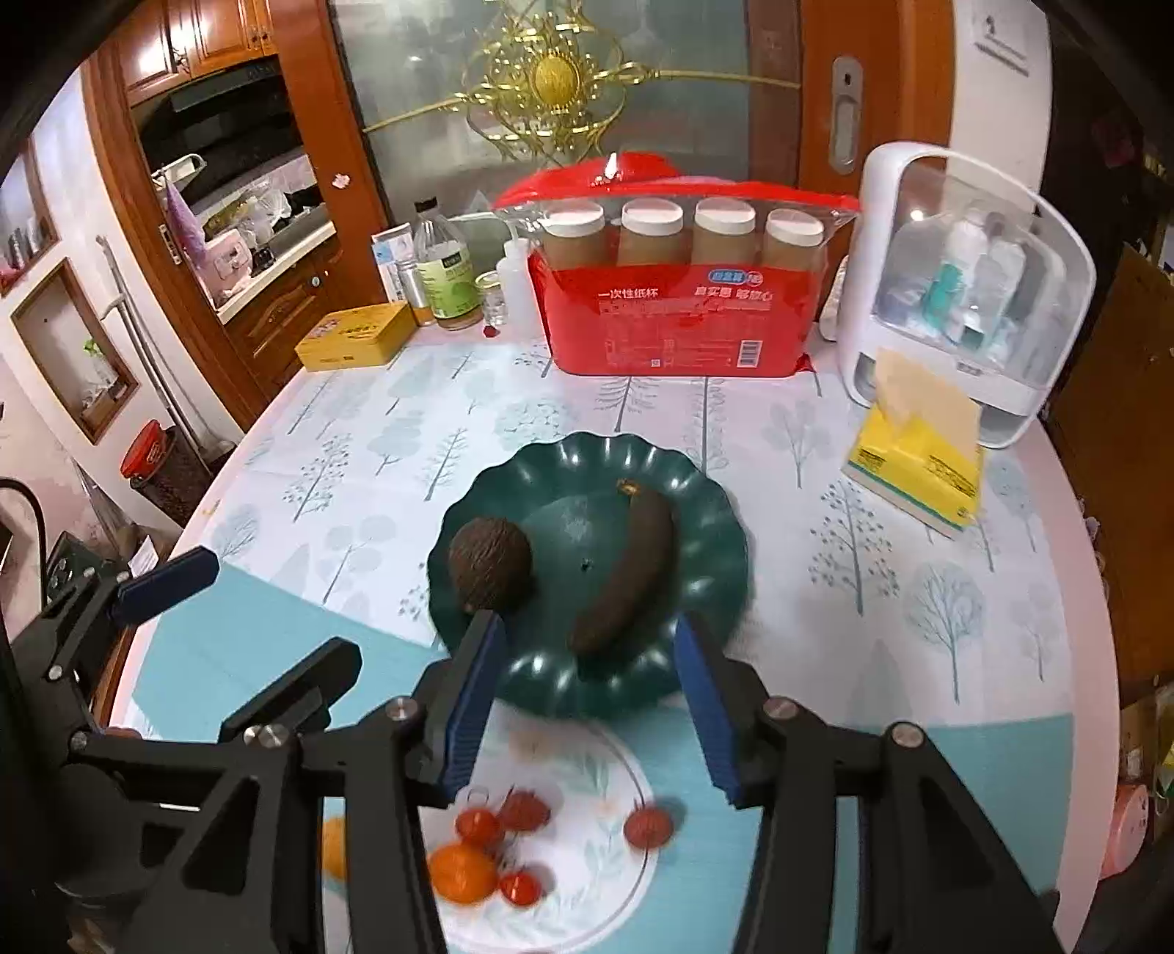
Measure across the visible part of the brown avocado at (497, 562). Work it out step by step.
Physical size ~ 6.1 cm
Endpoints: (448, 570), (532, 558)
Size in pixels = sqrt((532 - 448)**2 + (570 - 558)**2) = 85 px
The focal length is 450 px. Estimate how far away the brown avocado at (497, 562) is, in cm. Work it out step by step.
Distance = focal length * physical size / size in pixels = 450 * 6.1 / 85 = 32.3 cm
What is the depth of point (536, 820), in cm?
22.3
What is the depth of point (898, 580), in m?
0.305
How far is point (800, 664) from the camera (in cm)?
28.2
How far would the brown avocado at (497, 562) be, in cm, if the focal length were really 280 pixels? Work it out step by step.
Distance = focal length * physical size / size in pixels = 280 * 6.1 / 85 = 20.1 cm
